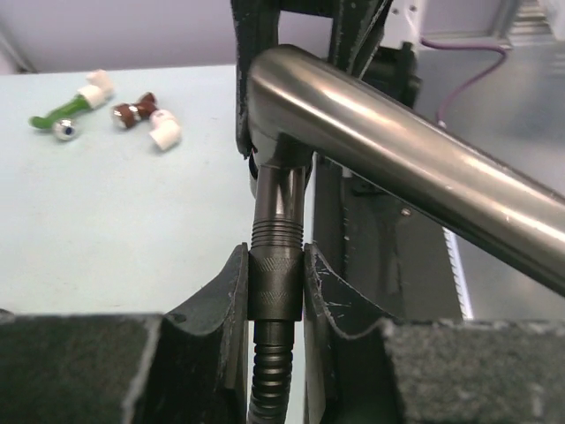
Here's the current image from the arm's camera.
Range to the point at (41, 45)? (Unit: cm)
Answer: Approximately 77.1 centimeters
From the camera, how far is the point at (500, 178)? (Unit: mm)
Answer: Approximately 96 millimeters
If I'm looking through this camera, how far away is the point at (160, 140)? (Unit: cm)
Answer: Approximately 53.1 centimeters
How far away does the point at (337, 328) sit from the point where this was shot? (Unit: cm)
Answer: Approximately 6.5 centimeters
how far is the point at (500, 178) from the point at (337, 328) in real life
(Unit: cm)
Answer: Approximately 6.7 centimeters
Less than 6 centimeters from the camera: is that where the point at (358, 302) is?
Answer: No
